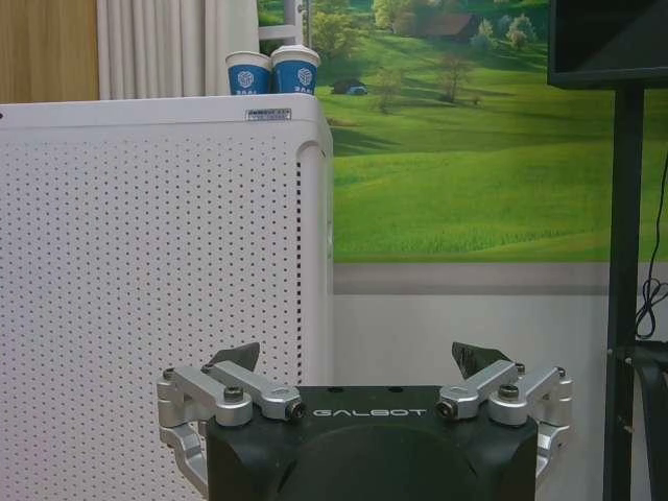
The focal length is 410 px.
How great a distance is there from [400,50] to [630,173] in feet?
2.00

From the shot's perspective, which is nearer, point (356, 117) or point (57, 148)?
point (57, 148)

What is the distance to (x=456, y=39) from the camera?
1029mm

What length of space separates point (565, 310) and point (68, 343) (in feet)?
3.54

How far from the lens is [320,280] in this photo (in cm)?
67.5

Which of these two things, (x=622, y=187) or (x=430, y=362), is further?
(x=430, y=362)

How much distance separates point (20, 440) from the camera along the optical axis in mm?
680

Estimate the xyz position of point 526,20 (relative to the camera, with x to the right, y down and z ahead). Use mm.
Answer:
(473, -587, 1009)

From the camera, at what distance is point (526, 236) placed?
3.399ft

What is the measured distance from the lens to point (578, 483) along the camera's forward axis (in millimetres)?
1056

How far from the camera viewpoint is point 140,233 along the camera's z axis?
639mm

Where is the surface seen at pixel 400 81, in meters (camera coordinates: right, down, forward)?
(0.166, -0.448, 1.048)

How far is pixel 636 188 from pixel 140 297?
1014mm

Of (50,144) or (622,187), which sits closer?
(50,144)

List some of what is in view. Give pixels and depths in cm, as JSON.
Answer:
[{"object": "white perforated appliance", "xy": [157, 292], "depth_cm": 64.1}]

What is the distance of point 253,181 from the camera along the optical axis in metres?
0.62

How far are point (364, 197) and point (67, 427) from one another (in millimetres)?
784

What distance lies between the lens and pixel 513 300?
1.05 m
